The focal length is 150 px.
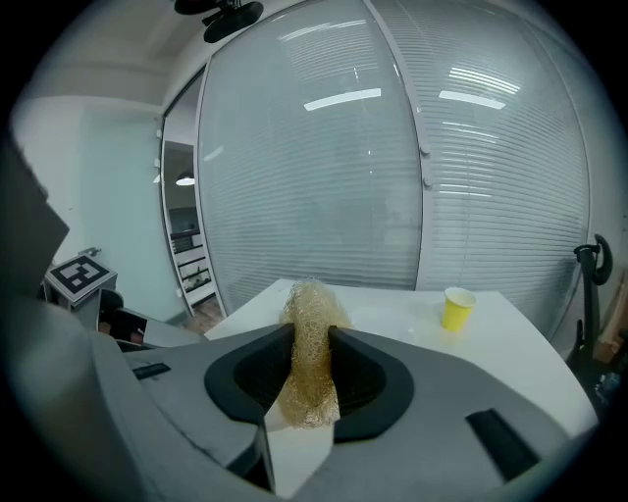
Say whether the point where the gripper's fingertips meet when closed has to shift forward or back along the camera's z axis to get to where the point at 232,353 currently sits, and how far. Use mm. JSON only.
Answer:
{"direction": "back", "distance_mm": 49}

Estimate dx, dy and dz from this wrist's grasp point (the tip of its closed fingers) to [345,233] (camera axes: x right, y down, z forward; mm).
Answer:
(111, -106, 377)

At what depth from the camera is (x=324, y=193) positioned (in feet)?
1.566

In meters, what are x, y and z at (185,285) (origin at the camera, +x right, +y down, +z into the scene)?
(-1.761, 0.494, 1.619)

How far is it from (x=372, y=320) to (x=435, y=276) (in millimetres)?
289

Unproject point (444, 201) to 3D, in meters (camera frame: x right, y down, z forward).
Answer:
(0.381, -0.142, 0.342)

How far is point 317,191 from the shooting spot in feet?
1.587

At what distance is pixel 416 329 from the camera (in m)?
0.249

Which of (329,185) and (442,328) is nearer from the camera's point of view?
(442,328)

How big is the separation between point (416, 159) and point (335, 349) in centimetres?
50.8

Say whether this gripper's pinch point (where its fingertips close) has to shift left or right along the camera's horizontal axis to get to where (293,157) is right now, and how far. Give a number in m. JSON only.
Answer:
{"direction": "left", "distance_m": 0.068}

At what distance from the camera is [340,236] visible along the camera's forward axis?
492 mm

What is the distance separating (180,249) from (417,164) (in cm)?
241.2

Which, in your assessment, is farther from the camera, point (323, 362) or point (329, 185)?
point (329, 185)

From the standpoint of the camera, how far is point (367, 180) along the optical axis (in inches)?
16.39

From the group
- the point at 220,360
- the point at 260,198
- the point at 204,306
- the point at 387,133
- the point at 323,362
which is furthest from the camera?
the point at 204,306

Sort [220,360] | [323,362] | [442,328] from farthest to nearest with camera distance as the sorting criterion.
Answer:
[442,328]
[323,362]
[220,360]

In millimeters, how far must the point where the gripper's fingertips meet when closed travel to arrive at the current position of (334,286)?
374

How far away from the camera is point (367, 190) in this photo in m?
0.424

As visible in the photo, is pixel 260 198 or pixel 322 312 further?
pixel 260 198

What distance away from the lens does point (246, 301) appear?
0.781m

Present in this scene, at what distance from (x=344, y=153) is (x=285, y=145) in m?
0.232

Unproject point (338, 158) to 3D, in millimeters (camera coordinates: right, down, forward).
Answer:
(75, -295, 429)

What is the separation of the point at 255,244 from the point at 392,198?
571 millimetres

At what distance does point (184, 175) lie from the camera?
2.289 m

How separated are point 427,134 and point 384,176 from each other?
0.194 meters

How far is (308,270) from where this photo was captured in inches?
22.42
